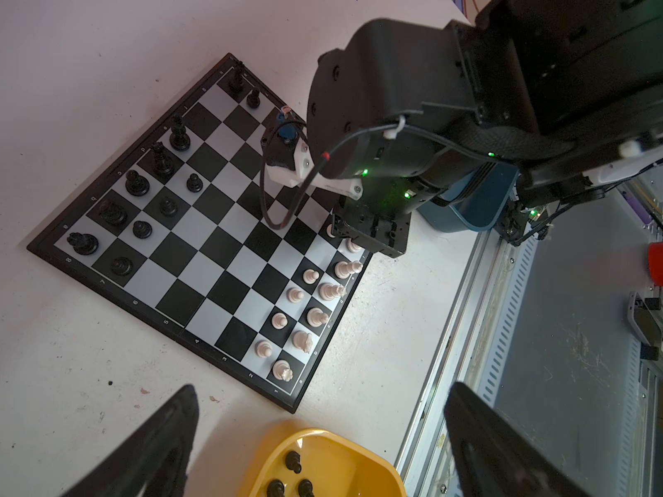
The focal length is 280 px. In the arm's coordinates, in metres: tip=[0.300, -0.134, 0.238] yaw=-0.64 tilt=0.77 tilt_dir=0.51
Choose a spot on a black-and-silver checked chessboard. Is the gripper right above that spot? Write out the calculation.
Black-and-silver checked chessboard: pixel (209, 282)
Going straight down, the gripper lands at: (241, 342)
Offset right in the picture ≈ -0.036 m
Offset up in the picture ≈ 0.057 m
Picture right, in the arm's axes = (cos(yaw), sin(yaw)) = (cos(-0.64), sin(-0.64)) = (0.802, -0.597)
Picture up, in the arm's axes = (-sin(yaw), cos(yaw)) = (0.597, 0.802)
Move = offset right × picture right + offset up × picture up = -0.036 × (0.802, -0.597) + 0.057 × (0.597, 0.802) = (0.005, 0.067) m
Target = tip + move = (0.300, -0.134) + (0.005, 0.067) = (0.305, -0.067) m
Length of the move = √(0.005² + 0.067²) = 0.067 m
Lined up (within 0.02 m)? 0.067 ≥ 0.02, so no
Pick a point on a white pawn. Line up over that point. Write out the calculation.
White pawn: pixel (278, 319)
Going straight down, the gripper lands at: (241, 342)
Offset right in the picture ≈ 0.035 m
Offset up in the picture ≈ 0.021 m
Picture right, in the arm's axes = (cos(yaw), sin(yaw)) = (cos(-0.64), sin(-0.64)) = (0.802, -0.597)
Picture up, in the arm's axes = (-sin(yaw), cos(yaw)) = (0.597, 0.802)
Move = offset right × picture right + offset up × picture up = 0.035 × (0.802, -0.597) + 0.021 × (0.597, 0.802) = (0.041, -0.004) m
Target = tip + move = (0.300, -0.134) + (0.041, -0.004) = (0.341, -0.138) m
Length of the move = √(0.041² + (-0.004)²) = 0.041 m
Already lined up (within 0.02 m)? 0.041 ≥ 0.02, so no
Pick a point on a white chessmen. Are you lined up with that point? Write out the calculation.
White chessmen: pixel (281, 368)
Going straight down, the gripper lands at: (241, 342)
Offset right in the picture ≈ 0.040 m
Offset up in the picture ≈ -0.024 m
Picture right, in the arm's axes = (cos(yaw), sin(yaw)) = (cos(-0.64), sin(-0.64)) = (0.802, -0.597)
Picture up, in the arm's axes = (-sin(yaw), cos(yaw)) = (0.597, 0.802)
Move = offset right × picture right + offset up × picture up = 0.040 × (0.802, -0.597) + (-0.024) × (0.597, 0.802) = (0.018, -0.043) m
Target = tip + move = (0.300, -0.134) + (0.018, -0.043) = (0.318, -0.177) m
Length of the move = √(0.018² + (-0.043)²) = 0.047 m
Lined up (within 0.02 m)? 0.047 ≥ 0.02, so no
